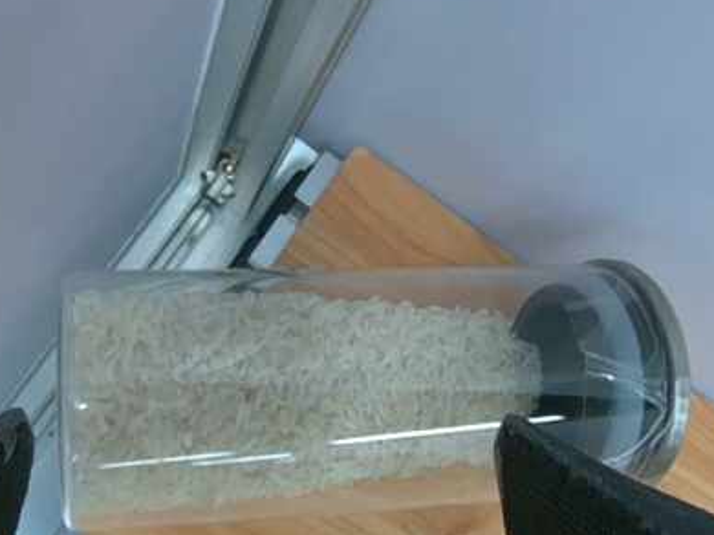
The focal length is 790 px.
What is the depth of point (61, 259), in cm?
21.0
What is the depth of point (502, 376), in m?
0.224
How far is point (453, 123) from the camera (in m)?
0.232
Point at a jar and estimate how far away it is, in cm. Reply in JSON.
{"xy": [279, 394], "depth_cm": 21.7}
